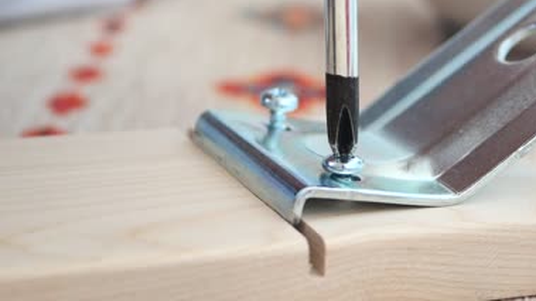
the depth at the screw head at (342, 166)? A rough figure will do. Spell it out.

twenty-seven centimetres

How far is the silver screw at (279, 105) from me, looking through this camera? A rough figure will do. Spell it out.

thirty centimetres

Tell me the distance from the camera to the black screwdriver tip. A rough figure will do. Spell it out.

twenty-six centimetres

What is the depth value of pixel (446, 110)? A rough figure will do. Spell it out.

thirty centimetres

nearer the camera? pixel (174, 85) or pixel (337, 3)

pixel (337, 3)

Could you estimate how far pixel (125, 239) is from the camera? A rough figure will do. Spell it out.

twenty-five centimetres

